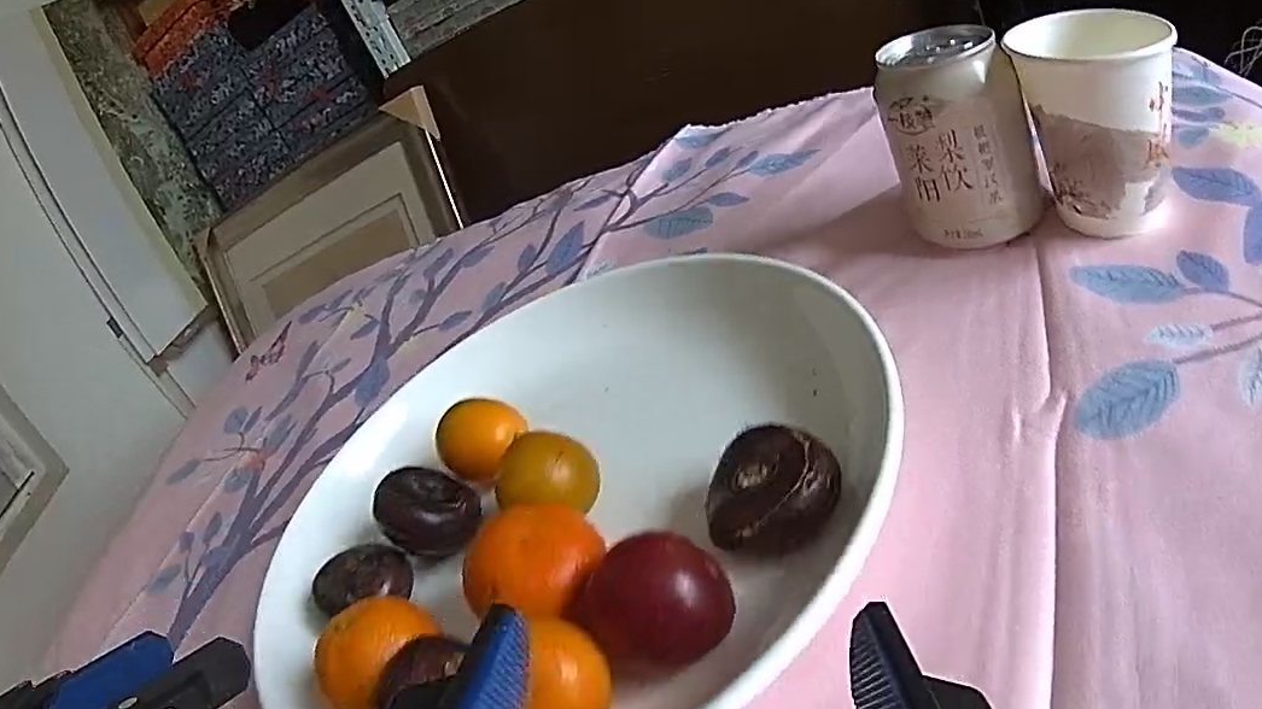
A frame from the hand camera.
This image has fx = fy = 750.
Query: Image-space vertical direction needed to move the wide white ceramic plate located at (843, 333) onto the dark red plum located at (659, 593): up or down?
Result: down
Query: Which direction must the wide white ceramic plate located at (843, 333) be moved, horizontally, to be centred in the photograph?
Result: left
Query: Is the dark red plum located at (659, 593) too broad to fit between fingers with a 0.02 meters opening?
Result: yes
